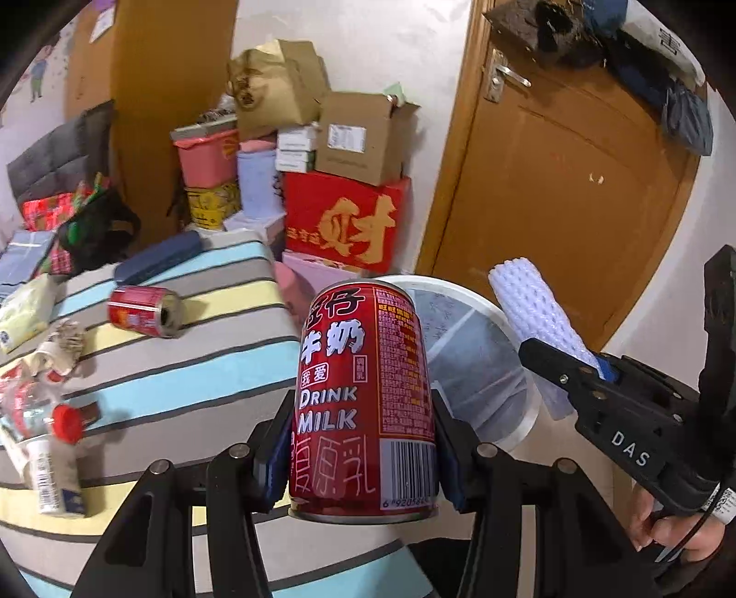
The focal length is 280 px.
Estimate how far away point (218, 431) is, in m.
0.184
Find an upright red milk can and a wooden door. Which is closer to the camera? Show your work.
Upright red milk can: at (364, 396), depth ≈ 8.1 cm
Wooden door: at (575, 207), depth ≈ 63.5 cm
Depths: 8.1 < 63.5
Answer: upright red milk can
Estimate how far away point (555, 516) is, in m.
0.048
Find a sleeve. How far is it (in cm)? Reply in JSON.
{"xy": [534, 322], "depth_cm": 14.5}
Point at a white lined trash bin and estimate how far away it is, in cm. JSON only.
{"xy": [478, 363], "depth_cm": 34.0}
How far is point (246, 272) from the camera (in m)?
0.325
